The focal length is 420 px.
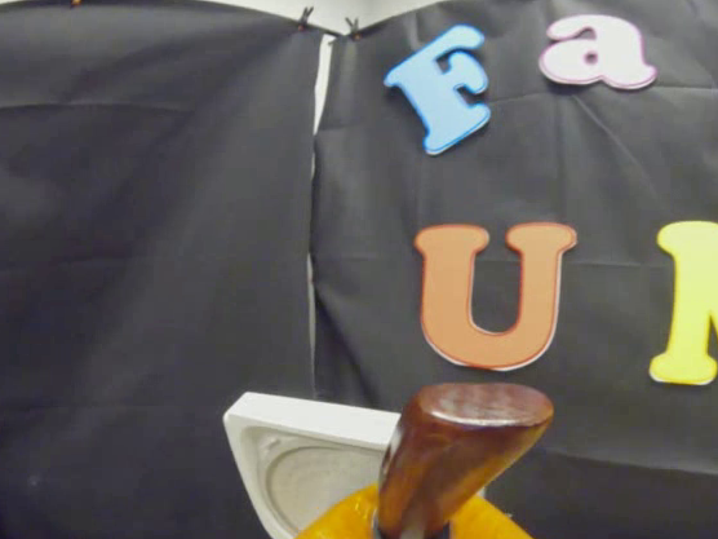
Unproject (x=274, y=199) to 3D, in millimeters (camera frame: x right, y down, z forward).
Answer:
(-193, -182, 920)

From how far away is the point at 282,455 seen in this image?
1.050 ft

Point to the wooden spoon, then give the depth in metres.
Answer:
(453, 454), 0.075 metres

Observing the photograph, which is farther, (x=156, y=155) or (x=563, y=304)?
(x=156, y=155)

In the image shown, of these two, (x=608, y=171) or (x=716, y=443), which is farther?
(x=608, y=171)

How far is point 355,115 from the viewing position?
910 millimetres

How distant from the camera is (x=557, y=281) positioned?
66.9cm

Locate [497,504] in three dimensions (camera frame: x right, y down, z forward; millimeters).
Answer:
(263, 513, 648)

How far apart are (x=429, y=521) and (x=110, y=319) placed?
40.69 inches

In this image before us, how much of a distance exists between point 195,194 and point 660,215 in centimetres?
100.2

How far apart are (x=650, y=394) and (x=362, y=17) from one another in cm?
121.0

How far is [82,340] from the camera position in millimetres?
855

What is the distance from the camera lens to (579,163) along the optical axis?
0.670 m

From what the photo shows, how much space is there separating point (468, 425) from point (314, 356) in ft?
2.712

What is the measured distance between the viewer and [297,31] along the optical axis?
3.211 feet

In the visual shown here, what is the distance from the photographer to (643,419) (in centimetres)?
52.5

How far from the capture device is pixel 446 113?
80.1 centimetres

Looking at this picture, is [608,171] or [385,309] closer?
[608,171]
